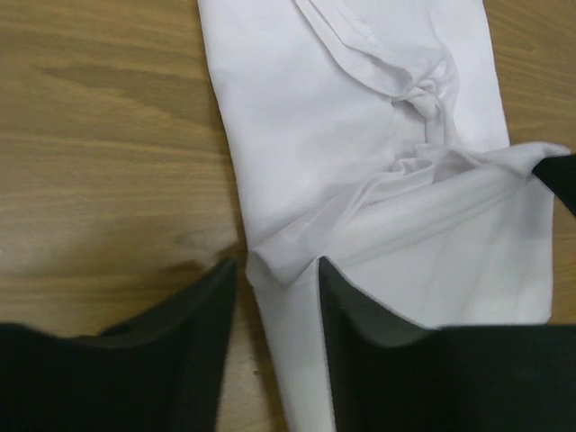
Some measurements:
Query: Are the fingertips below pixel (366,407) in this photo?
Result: No.
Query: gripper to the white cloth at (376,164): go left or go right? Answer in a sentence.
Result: To reach the white cloth, the hand has to go right.
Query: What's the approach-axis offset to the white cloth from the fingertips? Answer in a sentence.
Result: The forward offset of the white cloth from the gripper's fingertips along the tool axis is 76 millimeters.
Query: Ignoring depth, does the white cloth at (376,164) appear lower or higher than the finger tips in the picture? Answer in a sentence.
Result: The white cloth at (376,164) is higher in the picture.
